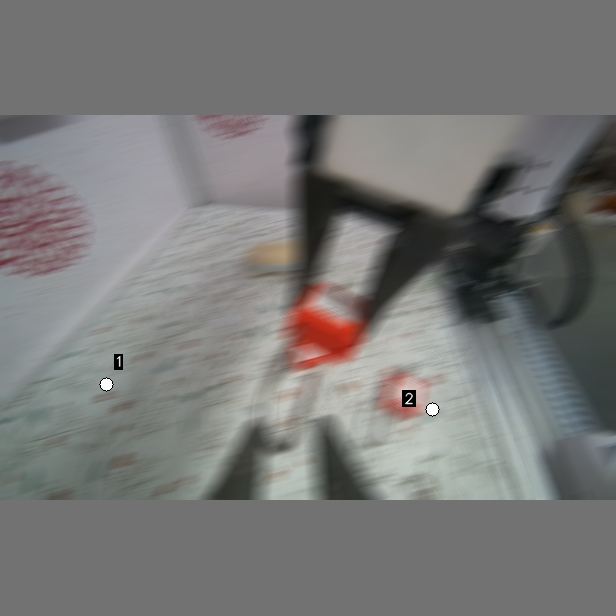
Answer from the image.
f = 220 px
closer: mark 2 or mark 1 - Mark 2.
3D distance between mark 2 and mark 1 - 51.0 cm.
